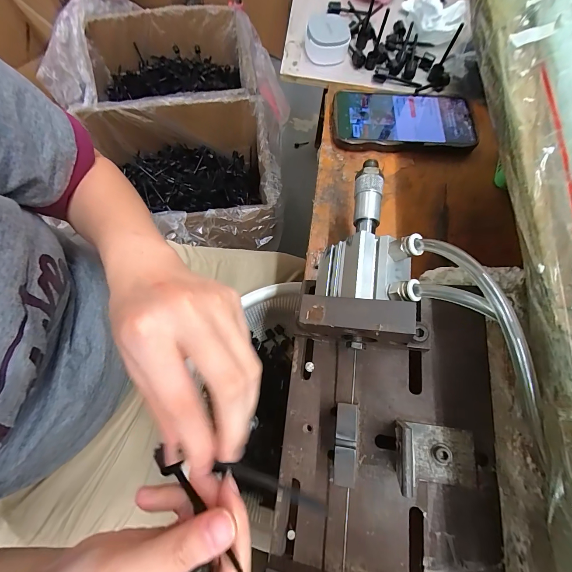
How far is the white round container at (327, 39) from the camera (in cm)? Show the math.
Edge pixels: (327, 13), (327, 66)
Actual size parallel to the image plane ≈ 6.8 cm
Apparent size = 66 - 13 = 53 px
Focal length ≈ 290 px
Depth = focal length * actual size / apparent size = 290 * 6.8 / 53 = 37.2 cm
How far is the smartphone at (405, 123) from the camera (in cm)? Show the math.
Edge pixels: (333, 119), (474, 123)
Actual size parallel to the image plane ≈ 16.5 cm
Apparent size = sqrt((474 - 333)^2 + (123 - 119)^2) = 141 px
Depth = focal length * actual size / apparent size = 290 * 16.5 / 141 = 33.9 cm
